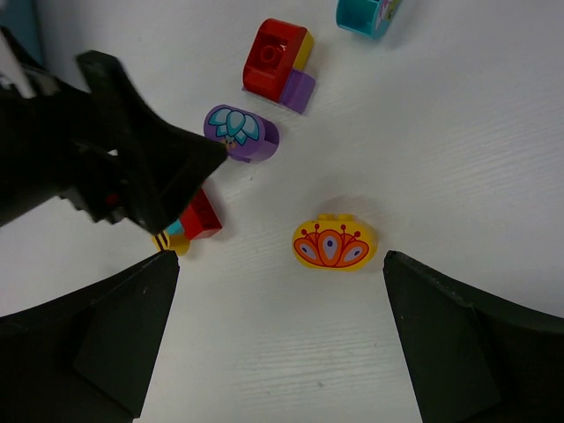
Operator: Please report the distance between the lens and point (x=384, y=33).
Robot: 27.6 centimeters.
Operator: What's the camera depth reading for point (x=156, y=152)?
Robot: 19.9 centimeters.
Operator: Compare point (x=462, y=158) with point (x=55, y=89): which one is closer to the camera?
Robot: Point (x=55, y=89).
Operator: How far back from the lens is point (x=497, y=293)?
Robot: 24.9 centimeters.
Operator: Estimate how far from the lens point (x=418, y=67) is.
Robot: 26.8 centimeters.
